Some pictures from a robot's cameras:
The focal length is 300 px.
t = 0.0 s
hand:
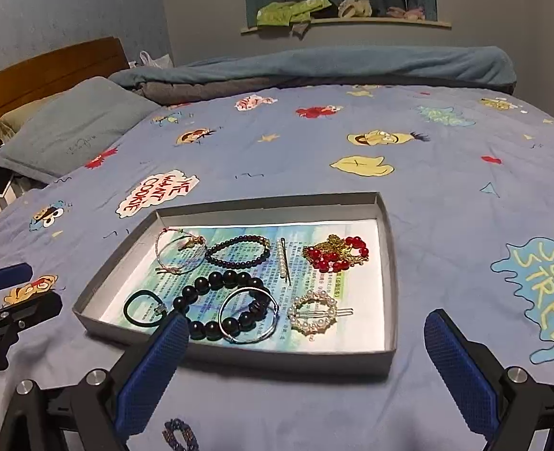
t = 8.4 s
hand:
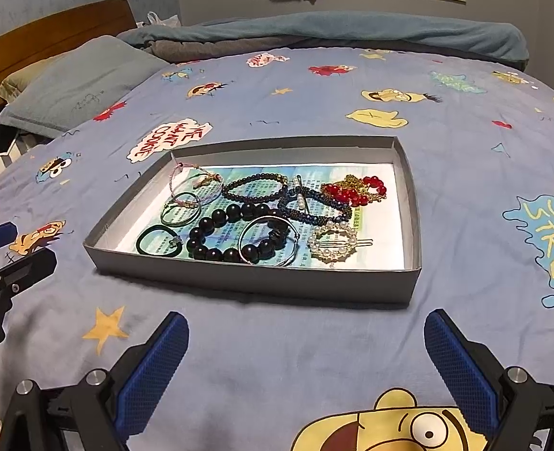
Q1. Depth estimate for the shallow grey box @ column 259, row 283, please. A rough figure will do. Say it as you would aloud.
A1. one hundred ninety-nine millimetres

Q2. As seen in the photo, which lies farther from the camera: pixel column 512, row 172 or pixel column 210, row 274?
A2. pixel column 512, row 172

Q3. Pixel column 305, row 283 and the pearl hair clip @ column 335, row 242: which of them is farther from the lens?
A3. the pearl hair clip @ column 335, row 242

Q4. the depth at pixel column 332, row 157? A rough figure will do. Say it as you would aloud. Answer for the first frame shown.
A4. four hundred eighty-seven millimetres

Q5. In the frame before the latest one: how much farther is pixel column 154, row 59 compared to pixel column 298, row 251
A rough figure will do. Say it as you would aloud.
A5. one thousand five hundred ninety-seven millimetres

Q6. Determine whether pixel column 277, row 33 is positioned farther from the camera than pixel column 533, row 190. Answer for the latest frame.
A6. yes

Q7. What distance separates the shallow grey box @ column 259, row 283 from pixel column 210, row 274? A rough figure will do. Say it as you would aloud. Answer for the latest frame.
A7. thirty-seven millimetres

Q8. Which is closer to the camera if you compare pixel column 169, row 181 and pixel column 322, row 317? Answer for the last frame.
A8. pixel column 322, row 317

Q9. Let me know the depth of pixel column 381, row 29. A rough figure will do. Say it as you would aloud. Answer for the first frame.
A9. one thousand seven hundred fifty-seven millimetres

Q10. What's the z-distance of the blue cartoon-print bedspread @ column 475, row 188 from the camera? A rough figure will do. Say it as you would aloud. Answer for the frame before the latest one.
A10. three hundred thirty-four millimetres

